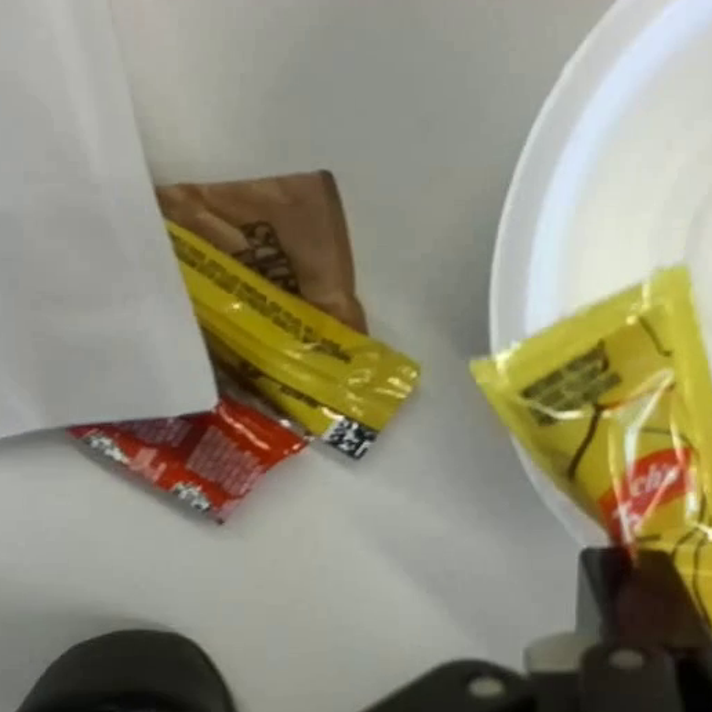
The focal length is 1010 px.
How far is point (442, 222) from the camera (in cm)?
23.8
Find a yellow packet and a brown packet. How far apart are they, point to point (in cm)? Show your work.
Yellow packet: at (335, 380), depth ≈ 23.8 cm
Brown packet: at (268, 217), depth ≈ 22.3 cm
Difference across the image ≈ 3.7 cm
Depth difference = 23.8 − 22.3 = 1.5 cm
Straight-line distance = √(difference across the image² + depth difference²) = √(3.7² + 1.5²) = 4.0 cm
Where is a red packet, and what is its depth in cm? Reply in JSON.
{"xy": [200, 456], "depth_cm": 24.4}
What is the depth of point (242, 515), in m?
0.264
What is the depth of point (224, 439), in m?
0.241
